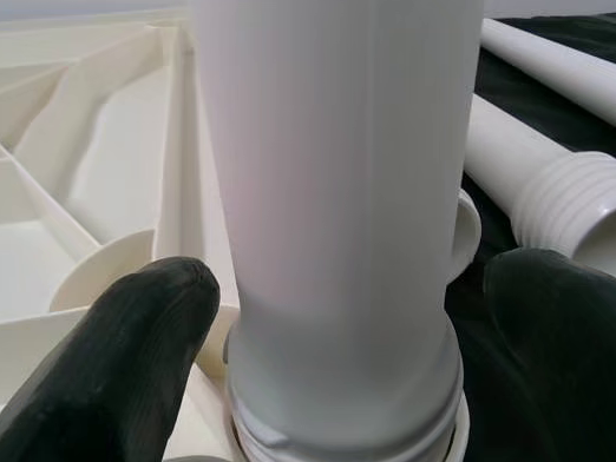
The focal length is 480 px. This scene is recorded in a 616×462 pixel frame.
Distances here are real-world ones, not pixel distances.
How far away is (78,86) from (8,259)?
6.67 inches

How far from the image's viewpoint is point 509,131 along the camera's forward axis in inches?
8.66

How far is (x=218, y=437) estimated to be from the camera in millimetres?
100

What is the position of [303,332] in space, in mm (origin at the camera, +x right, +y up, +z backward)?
(-1, -16, -77)

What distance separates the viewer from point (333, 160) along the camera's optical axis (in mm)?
61

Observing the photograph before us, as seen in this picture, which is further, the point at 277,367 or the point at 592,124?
the point at 592,124

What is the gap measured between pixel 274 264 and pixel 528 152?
0.169m

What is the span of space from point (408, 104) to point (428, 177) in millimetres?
11

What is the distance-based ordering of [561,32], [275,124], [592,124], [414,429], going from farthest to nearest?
[561,32]
[592,124]
[414,429]
[275,124]

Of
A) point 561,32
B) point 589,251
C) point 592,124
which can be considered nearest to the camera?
point 589,251

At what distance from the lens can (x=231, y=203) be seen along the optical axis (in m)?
0.073

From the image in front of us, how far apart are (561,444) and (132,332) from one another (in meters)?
0.067

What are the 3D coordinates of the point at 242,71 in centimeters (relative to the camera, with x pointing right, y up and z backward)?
(-0.8, 2.0, -6.0)

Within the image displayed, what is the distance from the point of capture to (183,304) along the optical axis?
0.079 m

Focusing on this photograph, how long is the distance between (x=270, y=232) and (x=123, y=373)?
0.027 m

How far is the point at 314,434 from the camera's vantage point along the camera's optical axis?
0.081m

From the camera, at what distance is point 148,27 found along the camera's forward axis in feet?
1.355

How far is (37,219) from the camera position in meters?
0.211

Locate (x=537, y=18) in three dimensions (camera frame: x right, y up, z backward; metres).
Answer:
(0.243, 0.225, -0.496)

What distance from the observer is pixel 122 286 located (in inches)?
2.97

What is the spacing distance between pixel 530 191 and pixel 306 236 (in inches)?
6.02

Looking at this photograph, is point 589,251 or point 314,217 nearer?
point 314,217

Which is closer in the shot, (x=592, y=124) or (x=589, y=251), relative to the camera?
(x=589, y=251)
